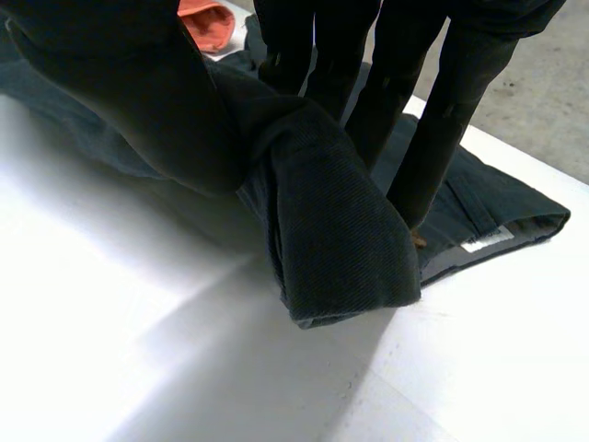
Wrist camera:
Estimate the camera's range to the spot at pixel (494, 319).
365 millimetres
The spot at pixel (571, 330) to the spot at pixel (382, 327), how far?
216 millimetres
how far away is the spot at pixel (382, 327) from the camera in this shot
333 millimetres
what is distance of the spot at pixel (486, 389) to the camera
316 millimetres
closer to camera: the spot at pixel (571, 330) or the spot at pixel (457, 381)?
the spot at pixel (457, 381)
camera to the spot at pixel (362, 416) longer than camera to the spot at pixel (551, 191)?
nope
